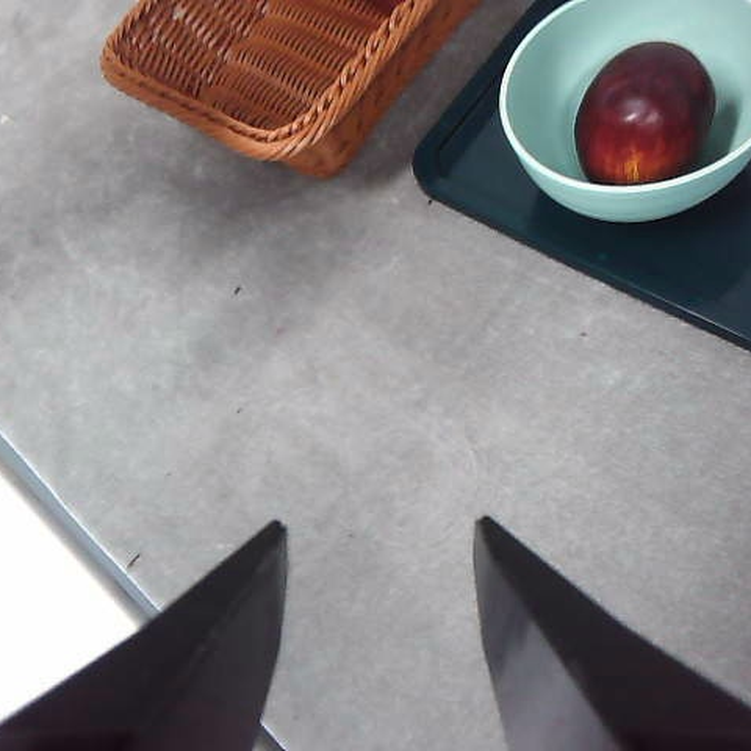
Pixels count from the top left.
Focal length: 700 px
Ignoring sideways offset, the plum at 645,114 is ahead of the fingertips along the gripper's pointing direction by 214 millimeters.
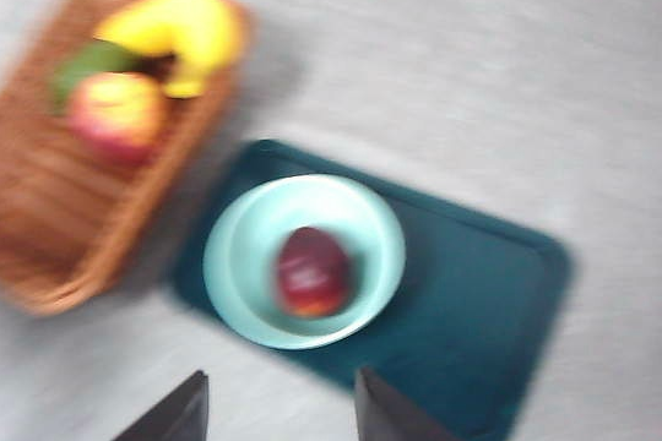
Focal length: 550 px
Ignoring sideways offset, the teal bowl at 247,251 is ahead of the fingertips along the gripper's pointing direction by 261 millimeters.
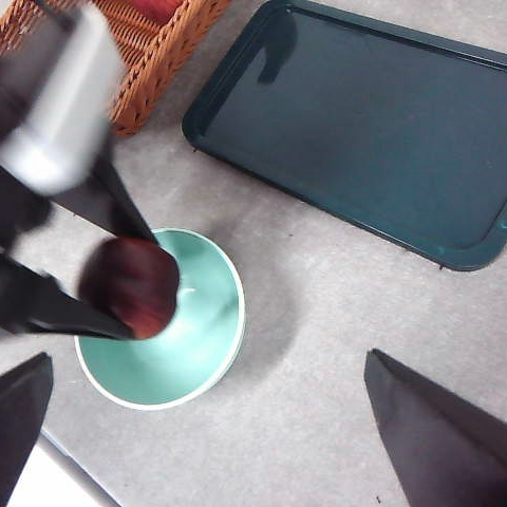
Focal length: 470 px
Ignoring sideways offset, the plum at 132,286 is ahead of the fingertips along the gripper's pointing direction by 112 millimeters.
